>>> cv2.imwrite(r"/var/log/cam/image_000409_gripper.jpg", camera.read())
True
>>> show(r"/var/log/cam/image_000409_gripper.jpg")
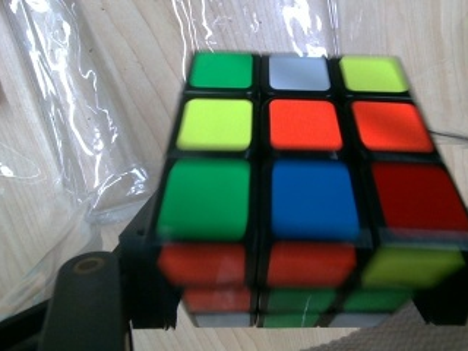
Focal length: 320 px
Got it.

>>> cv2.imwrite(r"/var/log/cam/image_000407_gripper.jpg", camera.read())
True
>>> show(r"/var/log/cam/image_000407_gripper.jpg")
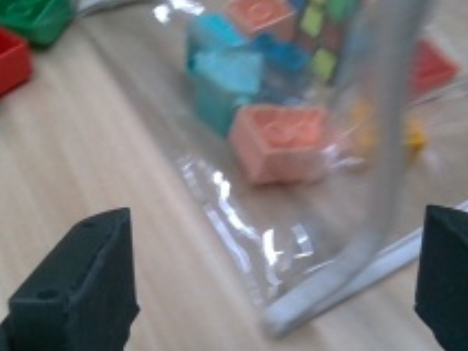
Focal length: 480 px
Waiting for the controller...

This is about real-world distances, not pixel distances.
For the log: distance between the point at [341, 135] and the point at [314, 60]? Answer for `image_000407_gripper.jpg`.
The distance of the point at [341, 135] from the point at [314, 60] is about 5.5 centimeters.
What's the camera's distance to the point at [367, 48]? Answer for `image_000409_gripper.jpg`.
From where the picture was taken, the point at [367, 48] is about 22.5 centimeters away.
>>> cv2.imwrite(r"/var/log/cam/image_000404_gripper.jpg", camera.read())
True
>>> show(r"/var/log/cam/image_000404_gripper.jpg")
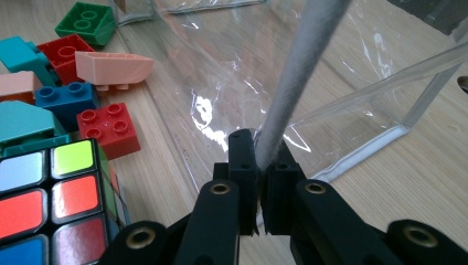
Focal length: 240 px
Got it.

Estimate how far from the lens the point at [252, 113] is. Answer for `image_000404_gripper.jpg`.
Relative to the camera, the point at [252, 113] sits at a depth of 20.7 centimeters.
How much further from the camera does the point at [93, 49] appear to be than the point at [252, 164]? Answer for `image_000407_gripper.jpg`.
Relative to the camera, the point at [93, 49] is deeper than the point at [252, 164] by 7.2 centimeters.
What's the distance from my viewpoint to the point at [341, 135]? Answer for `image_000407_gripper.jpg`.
The distance from the camera to the point at [341, 135] is 26.0 centimeters.
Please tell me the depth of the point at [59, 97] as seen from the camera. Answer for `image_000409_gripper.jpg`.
Looking through the camera, the point at [59, 97] is about 19.9 centimeters away.
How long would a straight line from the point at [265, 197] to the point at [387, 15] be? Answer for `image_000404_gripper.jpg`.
The Euclidean distance from the point at [265, 197] to the point at [387, 15] measures 41.5 centimeters.
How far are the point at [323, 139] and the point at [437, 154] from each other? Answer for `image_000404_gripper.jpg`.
A straight line from the point at [323, 139] to the point at [437, 154] would be 10.6 centimeters long.
